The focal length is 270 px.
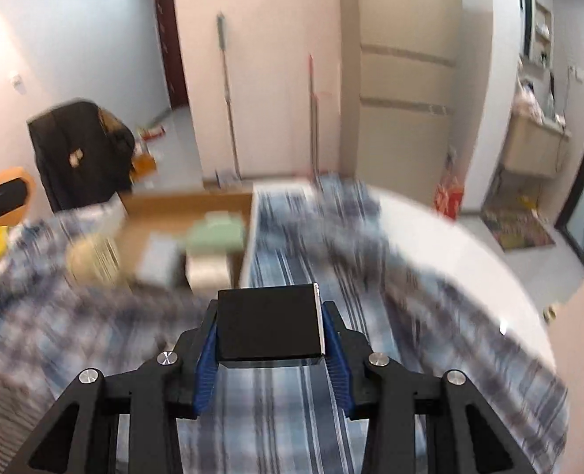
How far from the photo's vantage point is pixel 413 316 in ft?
0.815

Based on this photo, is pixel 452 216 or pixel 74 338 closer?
pixel 74 338

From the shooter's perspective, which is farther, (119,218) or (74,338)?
(119,218)

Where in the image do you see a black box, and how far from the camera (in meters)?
(268, 325), 0.097 meters

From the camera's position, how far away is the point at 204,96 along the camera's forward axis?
1432mm

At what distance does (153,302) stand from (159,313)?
0.60 inches

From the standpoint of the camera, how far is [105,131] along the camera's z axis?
44.59 inches

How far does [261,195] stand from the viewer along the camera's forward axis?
1.443 ft

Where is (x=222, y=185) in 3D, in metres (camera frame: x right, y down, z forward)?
(-0.476, -0.362, 1.820)

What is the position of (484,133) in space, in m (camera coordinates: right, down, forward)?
(1.119, -0.585, 1.184)

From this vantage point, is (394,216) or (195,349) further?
(394,216)

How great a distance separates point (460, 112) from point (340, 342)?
1760mm

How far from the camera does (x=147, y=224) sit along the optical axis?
1.254 ft

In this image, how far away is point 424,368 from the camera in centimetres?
22.0

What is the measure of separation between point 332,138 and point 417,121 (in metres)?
0.628

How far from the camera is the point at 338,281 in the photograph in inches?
12.19

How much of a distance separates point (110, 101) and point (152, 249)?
2955 millimetres

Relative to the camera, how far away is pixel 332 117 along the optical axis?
61.03 inches
